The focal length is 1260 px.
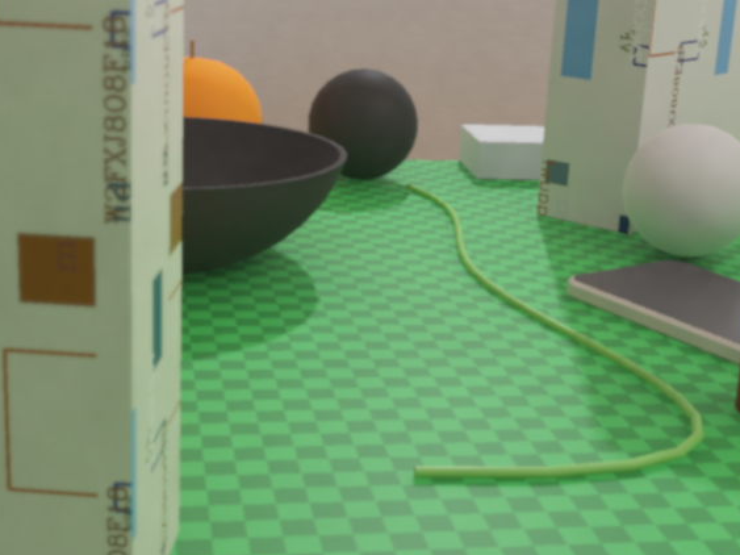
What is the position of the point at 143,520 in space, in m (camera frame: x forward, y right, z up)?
(0.285, -0.051, -0.055)

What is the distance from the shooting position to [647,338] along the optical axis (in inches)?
19.99

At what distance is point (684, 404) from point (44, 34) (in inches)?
10.70

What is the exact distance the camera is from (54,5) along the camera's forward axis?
0.790 ft

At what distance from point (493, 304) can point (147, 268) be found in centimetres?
28.8

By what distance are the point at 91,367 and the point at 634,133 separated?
447mm

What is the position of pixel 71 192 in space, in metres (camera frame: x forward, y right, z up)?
(0.251, -0.060, 0.017)

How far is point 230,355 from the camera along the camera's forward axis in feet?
1.52

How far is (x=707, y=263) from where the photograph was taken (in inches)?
24.46

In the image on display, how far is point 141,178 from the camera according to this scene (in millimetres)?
259

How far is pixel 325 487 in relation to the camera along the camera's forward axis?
36.5 cm

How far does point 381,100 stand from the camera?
0.73 metres

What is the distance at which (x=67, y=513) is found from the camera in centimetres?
27.2
